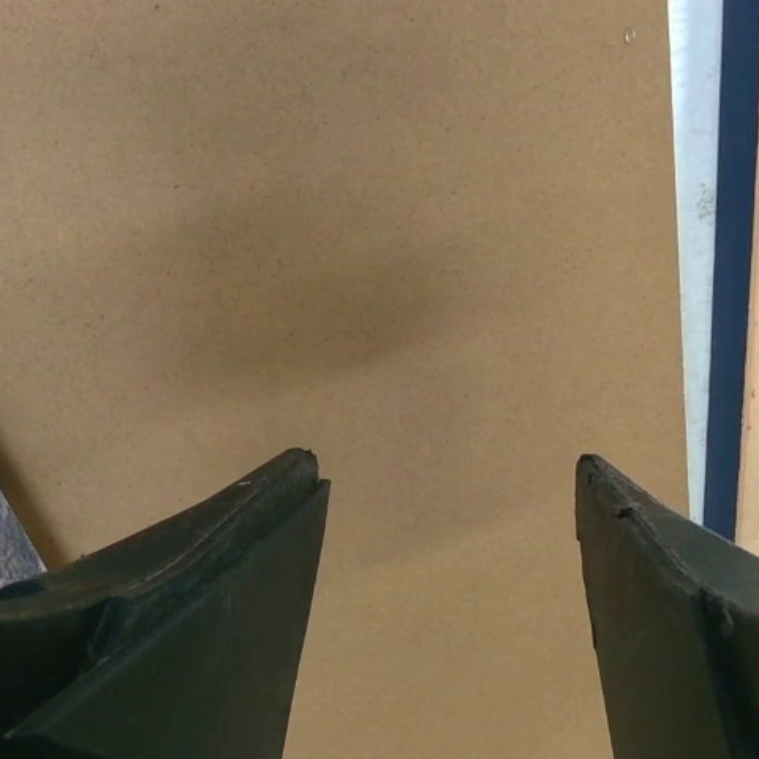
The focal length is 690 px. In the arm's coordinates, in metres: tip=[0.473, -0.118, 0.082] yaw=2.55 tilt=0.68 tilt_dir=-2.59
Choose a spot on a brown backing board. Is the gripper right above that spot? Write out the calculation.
Brown backing board: pixel (247, 228)
Where the gripper would land: (385, 386)
Offset right in the image: about -0.037 m
Offset up in the image: about 0.048 m
Image right, in the arm's axes = (cos(yaw), sin(yaw)) = (cos(2.55), sin(2.55)) = (-0.830, 0.558)
Image up, in the arm's axes = (-sin(yaw), cos(yaw)) = (-0.558, -0.830)
Move = offset right * image right + offset up * image up = -0.037 * (-0.830, 0.558) + 0.048 * (-0.558, -0.830) = (0.004, -0.060) m
New position = tip + move = (0.473, -0.118) + (0.004, -0.060) = (0.477, -0.178) m
Length of the move = sqrt(0.004^2 + (-0.060)^2) = 0.060 m
Lined up (within 0.02 m)? 0.060 >= 0.02, so no
